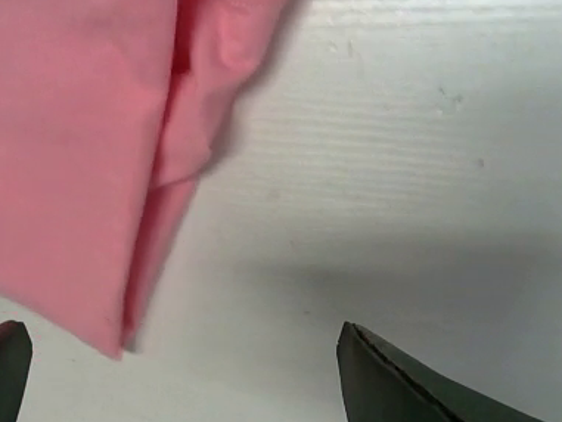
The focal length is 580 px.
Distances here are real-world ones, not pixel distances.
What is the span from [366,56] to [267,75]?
0.038 meters

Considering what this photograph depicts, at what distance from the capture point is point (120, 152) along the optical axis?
0.229m

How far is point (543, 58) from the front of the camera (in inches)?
7.77

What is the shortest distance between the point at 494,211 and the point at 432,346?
5.9 centimetres

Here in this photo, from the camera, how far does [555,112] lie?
200 millimetres

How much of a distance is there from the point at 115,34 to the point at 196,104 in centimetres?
3.8

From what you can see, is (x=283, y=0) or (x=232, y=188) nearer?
(x=283, y=0)

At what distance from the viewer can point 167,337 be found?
0.279 metres

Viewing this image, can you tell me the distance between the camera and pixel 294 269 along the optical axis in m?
0.245

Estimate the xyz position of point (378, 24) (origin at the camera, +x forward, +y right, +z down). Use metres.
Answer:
(0.210, 0.032, -0.063)

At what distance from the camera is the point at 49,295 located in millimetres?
270

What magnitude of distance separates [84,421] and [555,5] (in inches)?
11.70

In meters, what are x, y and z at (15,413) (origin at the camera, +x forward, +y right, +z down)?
(0.127, -0.063, 0.048)

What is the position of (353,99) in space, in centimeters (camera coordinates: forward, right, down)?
(22.0, 2.5, -4.0)

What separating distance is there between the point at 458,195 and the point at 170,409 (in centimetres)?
17.9

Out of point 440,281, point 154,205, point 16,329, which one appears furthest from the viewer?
point 154,205

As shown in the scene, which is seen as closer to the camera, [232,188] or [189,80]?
[189,80]

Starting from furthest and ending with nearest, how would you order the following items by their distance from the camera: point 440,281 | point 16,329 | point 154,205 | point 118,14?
point 154,205
point 440,281
point 118,14
point 16,329

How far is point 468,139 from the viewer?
0.691ft

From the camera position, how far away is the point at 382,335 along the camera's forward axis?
24.0 centimetres

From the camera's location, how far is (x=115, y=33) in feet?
0.688

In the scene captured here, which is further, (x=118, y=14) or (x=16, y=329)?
(x=118, y=14)

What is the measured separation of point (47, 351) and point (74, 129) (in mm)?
149
